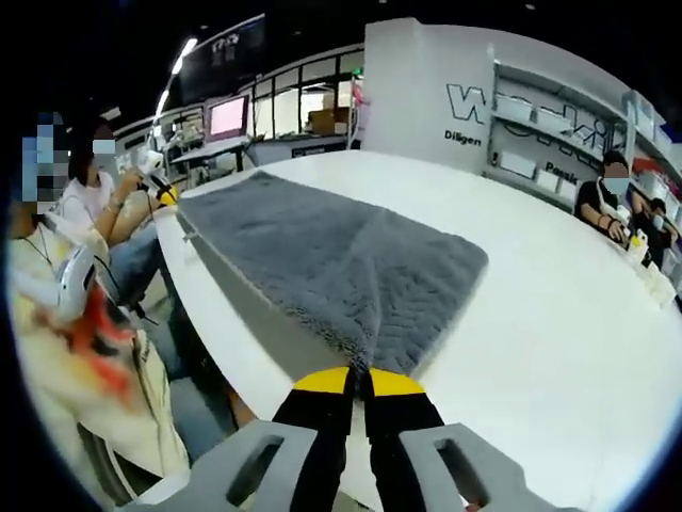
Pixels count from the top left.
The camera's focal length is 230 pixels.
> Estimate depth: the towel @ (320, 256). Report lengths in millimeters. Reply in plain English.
Depth: 276 millimeters.
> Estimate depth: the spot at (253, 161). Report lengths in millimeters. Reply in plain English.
Depth: 2613 millimeters.
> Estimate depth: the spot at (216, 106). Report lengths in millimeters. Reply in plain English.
Depth: 786 millimeters.
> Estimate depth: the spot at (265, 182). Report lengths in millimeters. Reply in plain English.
Depth: 566 millimeters.
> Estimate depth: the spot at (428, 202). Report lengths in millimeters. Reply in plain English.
Depth: 522 millimeters.
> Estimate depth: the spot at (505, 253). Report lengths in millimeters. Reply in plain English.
Depth: 339 millimeters.
